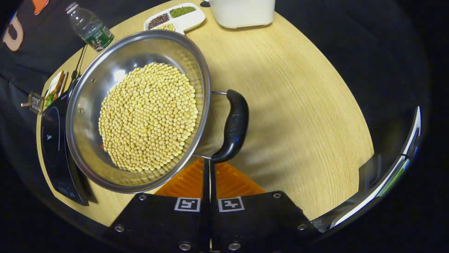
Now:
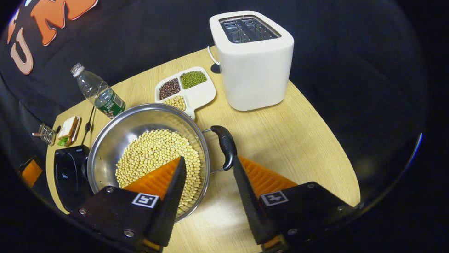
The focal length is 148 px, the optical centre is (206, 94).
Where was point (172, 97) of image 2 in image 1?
[161, 24]
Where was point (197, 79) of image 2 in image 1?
[187, 10]
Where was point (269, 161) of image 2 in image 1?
[265, 72]
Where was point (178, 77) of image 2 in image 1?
[167, 12]
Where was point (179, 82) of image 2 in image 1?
[168, 15]
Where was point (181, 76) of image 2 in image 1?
[170, 11]
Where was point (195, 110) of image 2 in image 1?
[185, 32]
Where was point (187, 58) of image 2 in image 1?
[176, 0]
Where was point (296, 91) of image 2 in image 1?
[283, 19]
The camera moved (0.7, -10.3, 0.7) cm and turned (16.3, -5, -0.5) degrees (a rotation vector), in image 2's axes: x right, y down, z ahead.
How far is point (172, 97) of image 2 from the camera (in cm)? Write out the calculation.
Same point in image 1: (161, 24)
Lens distortion: too large to triangulate
Depth ≈ 37.0 cm
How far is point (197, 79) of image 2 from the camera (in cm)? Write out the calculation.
Same point in image 1: (187, 10)
Lens distortion: too large to triangulate
Depth ≈ 39.4 cm
